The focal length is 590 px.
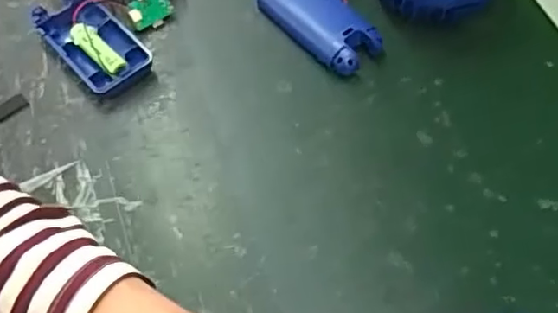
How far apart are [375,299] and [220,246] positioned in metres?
0.09

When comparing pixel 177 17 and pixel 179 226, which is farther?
pixel 177 17

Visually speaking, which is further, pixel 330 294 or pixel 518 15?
pixel 518 15

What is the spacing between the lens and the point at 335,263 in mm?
336

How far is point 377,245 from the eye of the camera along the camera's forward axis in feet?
1.11

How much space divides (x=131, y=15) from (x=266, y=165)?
14.6 centimetres

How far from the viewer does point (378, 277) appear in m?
0.33

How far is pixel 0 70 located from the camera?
15.70 inches

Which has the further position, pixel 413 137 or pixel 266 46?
pixel 266 46

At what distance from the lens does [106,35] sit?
40.6cm

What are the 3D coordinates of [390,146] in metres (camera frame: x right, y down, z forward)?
(0.070, -0.006, 0.371)

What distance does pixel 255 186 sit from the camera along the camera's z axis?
0.36 metres

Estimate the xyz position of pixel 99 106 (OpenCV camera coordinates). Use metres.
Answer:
(-0.119, -0.033, 0.386)

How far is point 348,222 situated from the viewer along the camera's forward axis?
347 mm

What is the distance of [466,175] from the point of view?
0.36 meters

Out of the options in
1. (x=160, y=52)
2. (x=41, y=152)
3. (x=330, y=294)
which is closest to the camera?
(x=330, y=294)

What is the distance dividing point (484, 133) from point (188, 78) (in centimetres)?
19.7

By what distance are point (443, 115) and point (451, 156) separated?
30 mm

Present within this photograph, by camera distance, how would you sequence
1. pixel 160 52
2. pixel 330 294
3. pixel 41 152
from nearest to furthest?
pixel 330 294
pixel 41 152
pixel 160 52

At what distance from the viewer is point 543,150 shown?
14.50 inches

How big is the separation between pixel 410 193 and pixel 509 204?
0.190 feet

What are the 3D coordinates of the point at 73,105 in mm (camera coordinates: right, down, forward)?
(-136, -34, 386)

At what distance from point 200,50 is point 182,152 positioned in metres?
0.08
